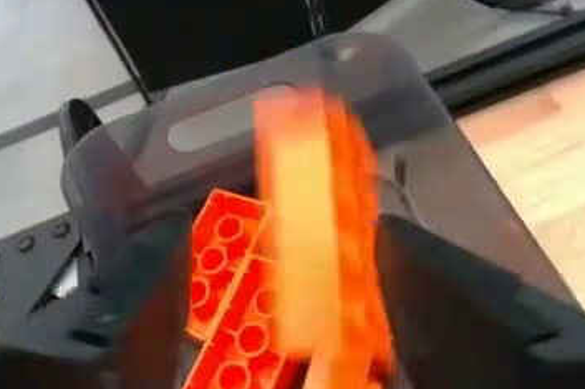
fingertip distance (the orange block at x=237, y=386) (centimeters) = 11.2
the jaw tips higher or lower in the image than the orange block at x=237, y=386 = higher
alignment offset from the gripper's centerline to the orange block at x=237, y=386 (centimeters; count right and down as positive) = (-1.0, 9.4)
